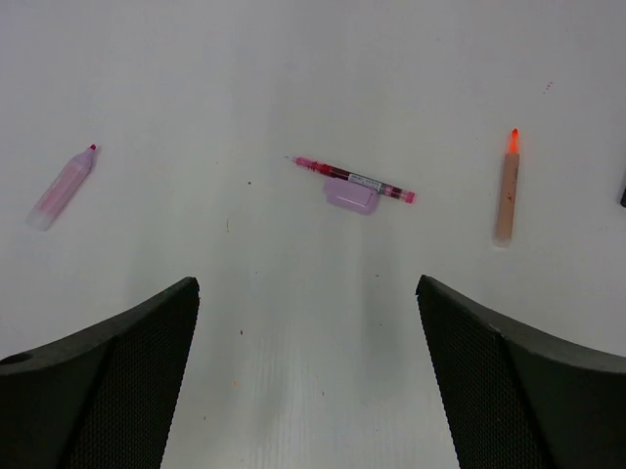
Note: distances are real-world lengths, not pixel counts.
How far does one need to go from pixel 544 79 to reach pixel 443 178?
133 millimetres

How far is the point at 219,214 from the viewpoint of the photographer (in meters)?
0.357

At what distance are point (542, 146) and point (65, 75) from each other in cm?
52.4

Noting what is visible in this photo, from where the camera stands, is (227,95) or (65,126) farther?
(65,126)

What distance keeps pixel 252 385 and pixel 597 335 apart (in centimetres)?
25.8

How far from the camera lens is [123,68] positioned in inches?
17.35

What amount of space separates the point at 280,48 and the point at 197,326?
0.298m

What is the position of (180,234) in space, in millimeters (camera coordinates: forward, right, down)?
(357, -122, -1)

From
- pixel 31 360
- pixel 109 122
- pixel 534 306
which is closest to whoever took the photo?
pixel 31 360

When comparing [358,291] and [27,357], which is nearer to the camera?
[27,357]

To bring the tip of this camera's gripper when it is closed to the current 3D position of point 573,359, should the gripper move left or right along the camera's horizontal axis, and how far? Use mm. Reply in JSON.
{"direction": "right", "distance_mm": 53}

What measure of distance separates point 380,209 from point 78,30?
450 millimetres

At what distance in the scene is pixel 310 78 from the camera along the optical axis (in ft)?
1.270

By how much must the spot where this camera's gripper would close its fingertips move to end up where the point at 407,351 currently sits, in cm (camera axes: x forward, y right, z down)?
(14.1, 7.5, 6.7)

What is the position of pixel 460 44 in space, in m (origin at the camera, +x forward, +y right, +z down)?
(0.368, 0.145, -0.186)

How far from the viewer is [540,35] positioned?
35.5cm

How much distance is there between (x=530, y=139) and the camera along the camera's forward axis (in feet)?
1.065

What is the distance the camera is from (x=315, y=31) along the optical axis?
40.6 centimetres

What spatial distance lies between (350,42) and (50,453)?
41.3 centimetres

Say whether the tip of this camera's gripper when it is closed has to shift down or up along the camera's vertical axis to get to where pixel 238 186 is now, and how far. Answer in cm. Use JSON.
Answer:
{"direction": "up", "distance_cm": 6.8}

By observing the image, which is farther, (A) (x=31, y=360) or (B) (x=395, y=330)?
(B) (x=395, y=330)

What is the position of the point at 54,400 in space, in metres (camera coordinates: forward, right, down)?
(0.067, -0.046, 0.029)

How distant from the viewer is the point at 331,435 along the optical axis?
282 mm

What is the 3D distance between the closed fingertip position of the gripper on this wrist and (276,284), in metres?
0.180

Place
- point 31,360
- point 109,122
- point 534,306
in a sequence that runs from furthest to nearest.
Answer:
point 109,122, point 534,306, point 31,360

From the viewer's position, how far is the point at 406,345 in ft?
0.956

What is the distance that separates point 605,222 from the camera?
293 millimetres
